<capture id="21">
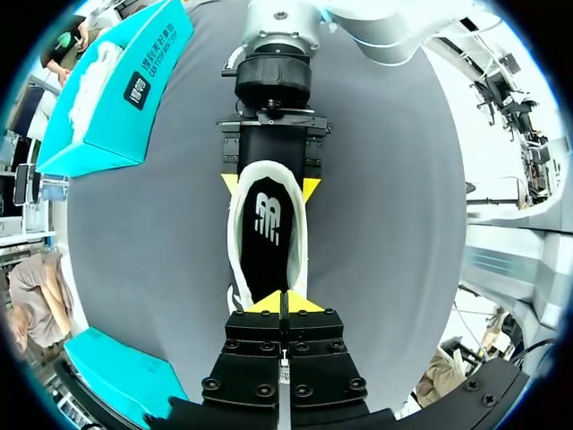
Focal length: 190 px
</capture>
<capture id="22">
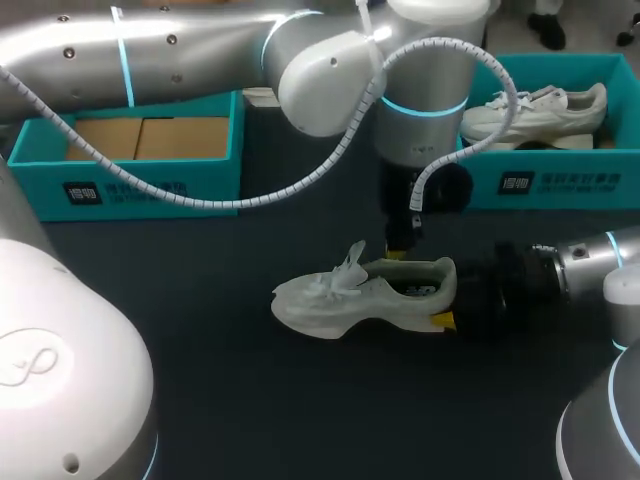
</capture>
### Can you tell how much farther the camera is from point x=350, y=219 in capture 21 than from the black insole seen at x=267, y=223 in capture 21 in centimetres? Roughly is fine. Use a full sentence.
Measured from the camera, point x=350, y=219 in capture 21 sits behind the black insole seen at x=267, y=223 in capture 21 by 5 centimetres.

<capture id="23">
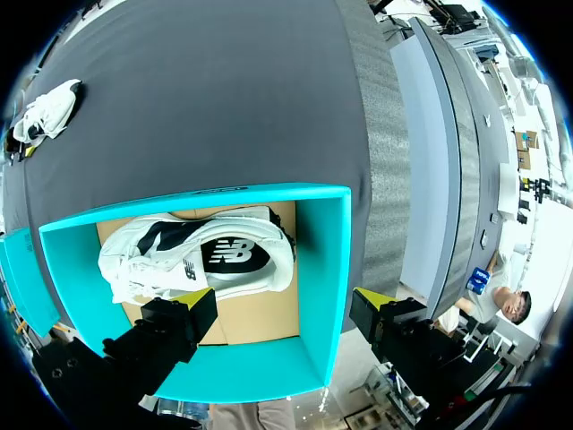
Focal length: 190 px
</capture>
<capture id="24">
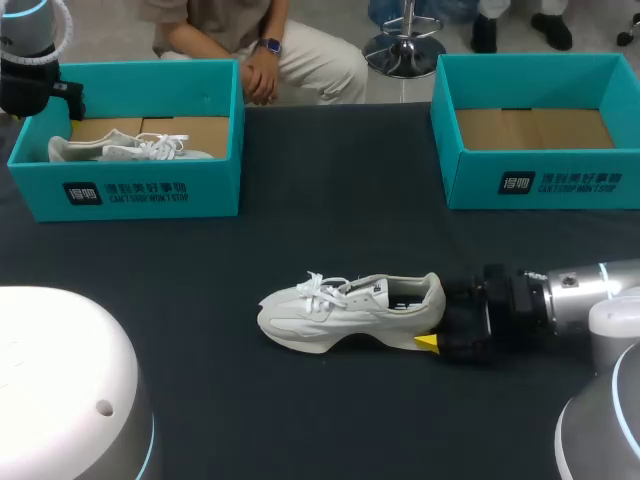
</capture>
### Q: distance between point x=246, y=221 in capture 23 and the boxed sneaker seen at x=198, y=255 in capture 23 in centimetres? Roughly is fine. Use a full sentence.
Taking depth into account, point x=246, y=221 in capture 23 and the boxed sneaker seen at x=198, y=255 in capture 23 are 6 centimetres apart.

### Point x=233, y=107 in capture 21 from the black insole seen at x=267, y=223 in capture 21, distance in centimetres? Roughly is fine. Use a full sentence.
Going straight from point x=233, y=107 in capture 21 to the black insole seen at x=267, y=223 in capture 21 covers 19 centimetres.

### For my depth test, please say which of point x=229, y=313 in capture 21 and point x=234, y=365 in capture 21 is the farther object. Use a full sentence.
Between point x=229, y=313 in capture 21 and point x=234, y=365 in capture 21, the more distant from the lens is point x=229, y=313 in capture 21.

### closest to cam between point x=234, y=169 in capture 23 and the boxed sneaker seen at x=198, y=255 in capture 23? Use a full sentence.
Looking at point x=234, y=169 in capture 23 and the boxed sneaker seen at x=198, y=255 in capture 23, what sits nearer the lens is the boxed sneaker seen at x=198, y=255 in capture 23.

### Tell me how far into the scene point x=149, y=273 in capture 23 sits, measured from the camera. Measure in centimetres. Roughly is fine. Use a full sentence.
The distance between the lens and point x=149, y=273 in capture 23 is 16 centimetres.

